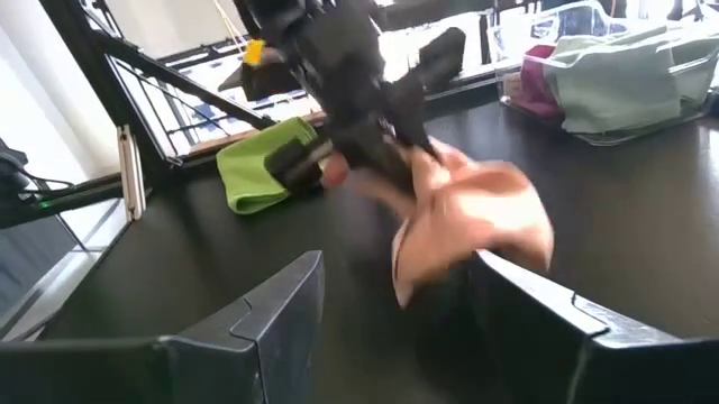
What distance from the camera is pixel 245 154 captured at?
0.550 metres

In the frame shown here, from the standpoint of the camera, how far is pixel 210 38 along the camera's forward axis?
8.805 feet

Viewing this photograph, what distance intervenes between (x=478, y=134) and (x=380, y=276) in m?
0.284

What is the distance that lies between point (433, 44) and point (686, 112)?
0.326 metres

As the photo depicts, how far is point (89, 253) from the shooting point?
2.206 meters

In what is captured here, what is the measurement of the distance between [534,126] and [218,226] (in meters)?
0.418

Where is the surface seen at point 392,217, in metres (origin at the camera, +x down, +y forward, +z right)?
(0.013, 0.373, 0.027)

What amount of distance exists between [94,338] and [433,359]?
29.2 centimetres

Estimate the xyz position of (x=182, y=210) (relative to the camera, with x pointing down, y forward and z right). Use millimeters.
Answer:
(8, 498, -251)

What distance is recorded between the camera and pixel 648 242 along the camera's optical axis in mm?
270

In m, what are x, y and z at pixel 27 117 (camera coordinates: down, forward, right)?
(-0.570, 2.365, -2.208)

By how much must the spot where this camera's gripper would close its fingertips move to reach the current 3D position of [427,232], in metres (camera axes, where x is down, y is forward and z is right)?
(-0.003, 0.088, 0.022)

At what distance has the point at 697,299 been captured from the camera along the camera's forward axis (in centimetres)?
22.4

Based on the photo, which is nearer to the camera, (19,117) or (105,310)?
(105,310)

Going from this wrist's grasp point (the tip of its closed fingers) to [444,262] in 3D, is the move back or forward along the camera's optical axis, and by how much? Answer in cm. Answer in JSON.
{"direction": "forward", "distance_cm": 7.5}

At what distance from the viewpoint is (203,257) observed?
38.7 centimetres

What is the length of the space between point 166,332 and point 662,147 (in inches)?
19.74

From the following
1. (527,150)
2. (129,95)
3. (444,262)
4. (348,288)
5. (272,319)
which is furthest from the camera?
(129,95)

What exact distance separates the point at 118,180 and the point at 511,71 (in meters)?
0.655

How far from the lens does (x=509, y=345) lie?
0.082m

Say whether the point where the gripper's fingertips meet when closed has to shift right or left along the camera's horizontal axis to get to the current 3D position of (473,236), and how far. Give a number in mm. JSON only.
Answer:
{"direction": "right", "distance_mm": 41}

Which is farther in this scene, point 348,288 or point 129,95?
point 129,95

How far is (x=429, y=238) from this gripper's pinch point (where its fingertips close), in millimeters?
88

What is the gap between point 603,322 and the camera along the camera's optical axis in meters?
0.064

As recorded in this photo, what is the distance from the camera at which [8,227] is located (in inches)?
23.54

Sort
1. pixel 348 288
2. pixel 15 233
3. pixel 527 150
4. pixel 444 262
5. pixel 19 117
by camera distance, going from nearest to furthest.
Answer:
pixel 444 262 → pixel 348 288 → pixel 527 150 → pixel 15 233 → pixel 19 117
